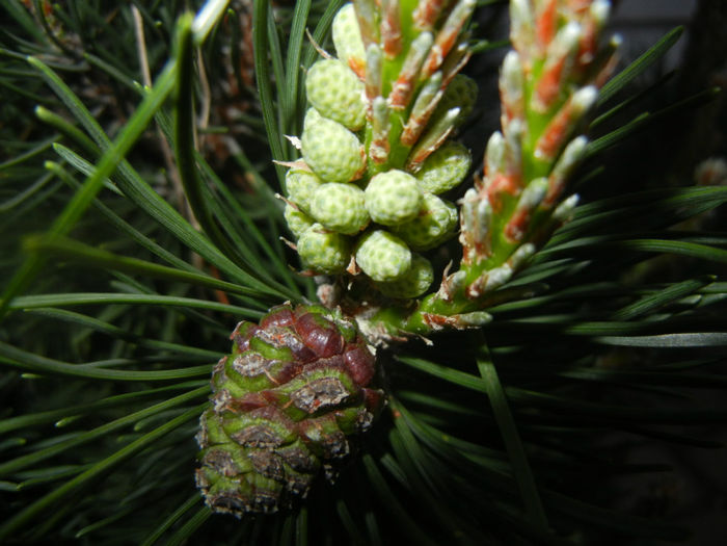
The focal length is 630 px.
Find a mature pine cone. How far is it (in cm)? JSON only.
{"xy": [284, 409], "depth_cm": 8.1}
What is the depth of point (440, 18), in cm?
6.7
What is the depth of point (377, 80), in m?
0.069
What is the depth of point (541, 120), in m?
0.062
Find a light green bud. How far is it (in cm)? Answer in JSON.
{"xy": [337, 93], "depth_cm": 7.2}
